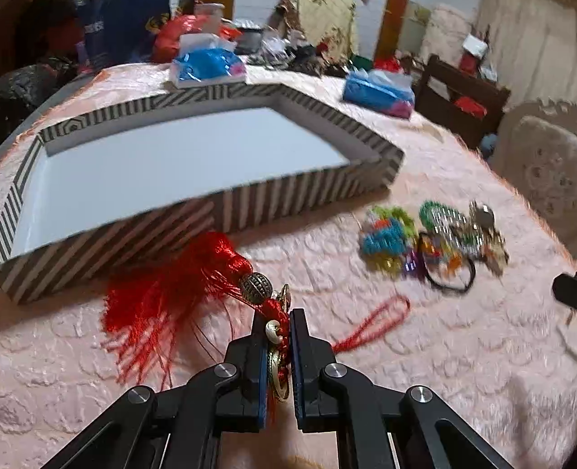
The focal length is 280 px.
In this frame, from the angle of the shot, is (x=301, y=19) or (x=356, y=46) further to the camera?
(x=356, y=46)

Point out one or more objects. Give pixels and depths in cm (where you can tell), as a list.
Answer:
- red tassel [163,290]: 14.1 cm
- striped box [199,217]: 15.5 cm
- hanging cord [371,324]
- counter [461,355]: 13.9 cm
- red knot ornament [276,331]: 9.9 cm

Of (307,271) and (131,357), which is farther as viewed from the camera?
(307,271)

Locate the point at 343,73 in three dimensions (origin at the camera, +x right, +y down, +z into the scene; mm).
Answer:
(154, -445, 670)

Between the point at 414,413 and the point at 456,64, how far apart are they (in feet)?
13.17

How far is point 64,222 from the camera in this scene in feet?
0.53

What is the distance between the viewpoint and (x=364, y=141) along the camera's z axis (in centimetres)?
27.1

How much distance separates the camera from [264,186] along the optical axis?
0.548 feet

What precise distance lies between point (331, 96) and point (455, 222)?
0.36 metres

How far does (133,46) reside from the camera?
600mm

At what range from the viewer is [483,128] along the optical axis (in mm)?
705

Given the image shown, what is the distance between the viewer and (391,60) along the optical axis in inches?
111.20

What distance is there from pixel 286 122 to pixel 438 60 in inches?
37.64

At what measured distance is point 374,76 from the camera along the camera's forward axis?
0.45 meters

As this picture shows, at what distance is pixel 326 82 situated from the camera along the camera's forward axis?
0.59m

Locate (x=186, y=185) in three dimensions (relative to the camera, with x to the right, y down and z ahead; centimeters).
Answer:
(-8.2, -4.0, 21.2)

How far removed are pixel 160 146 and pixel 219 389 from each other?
0.832 feet

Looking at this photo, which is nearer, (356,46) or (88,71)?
(88,71)
